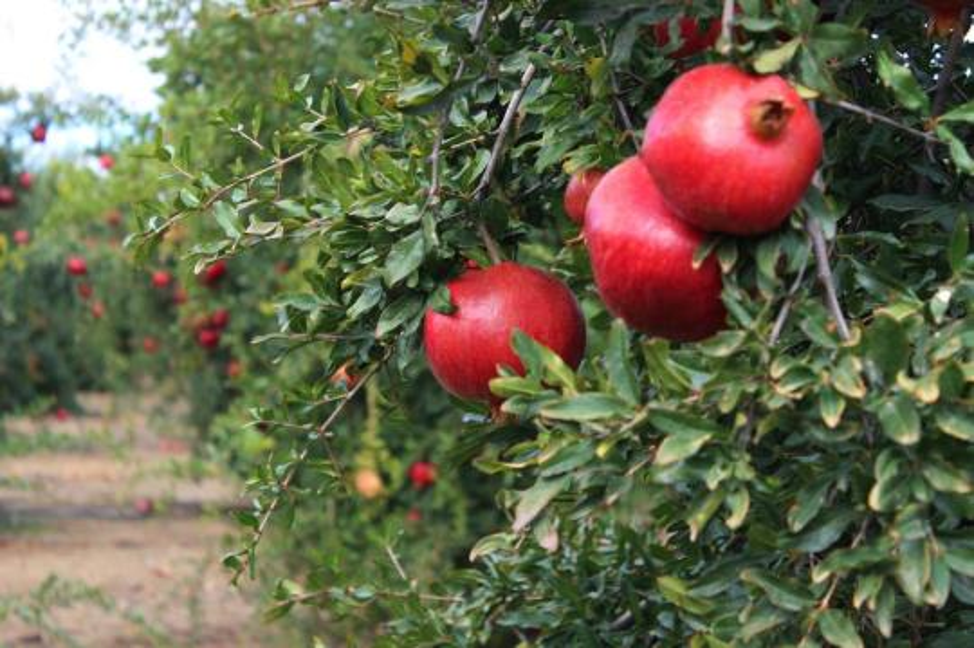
I'd like the distance from the camera to the ripe pomegranate at (650, 259). [cm] Roughly is fine. Just the number. -> 100
I'd like the distance from the camera to the green leaf at (587, 408). [cm] Roughly is fine. Just the number. -> 101
I'd like the distance from the camera to the thin branch at (826, 277). [cm] Roughly is fine. Just the number. -> 100
I'd like the distance from the camera to the point at (725, 78). [cm] Roughly is fine. Just the number. -> 99
